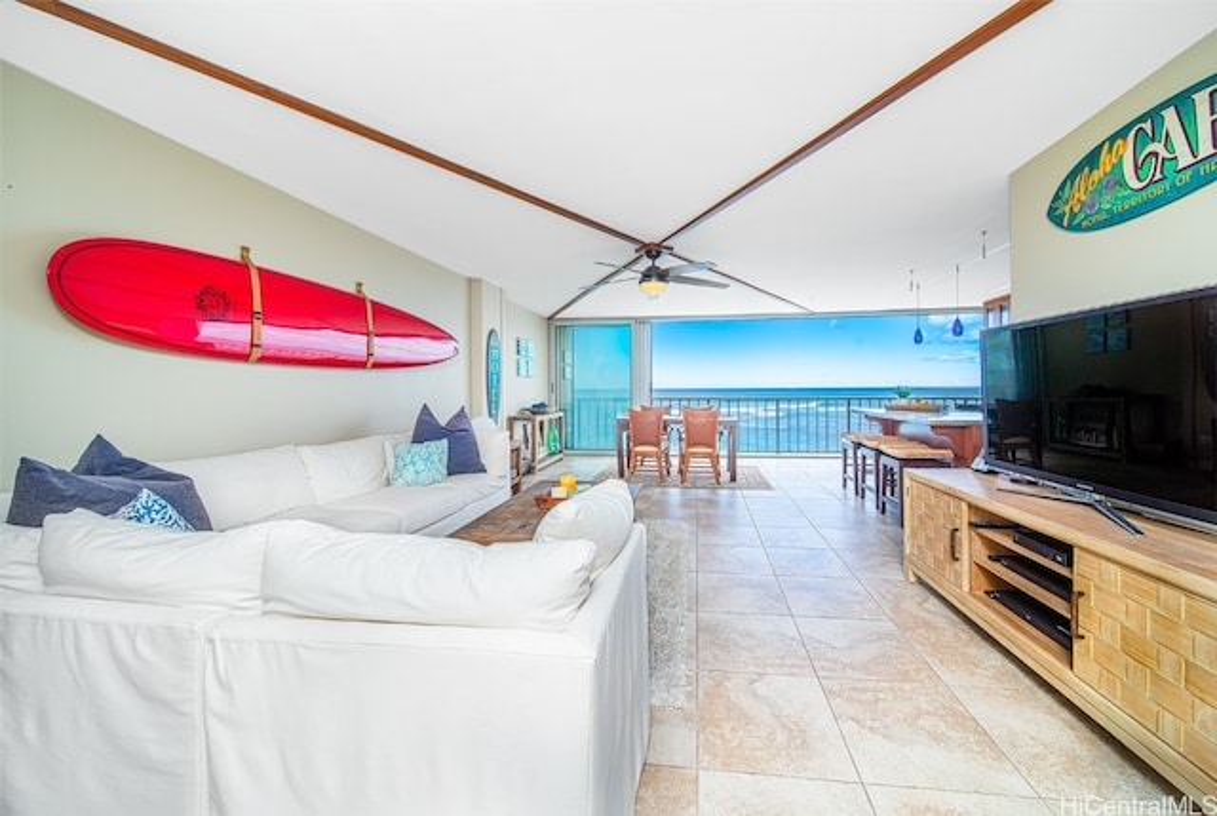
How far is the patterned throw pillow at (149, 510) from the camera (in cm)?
153.7
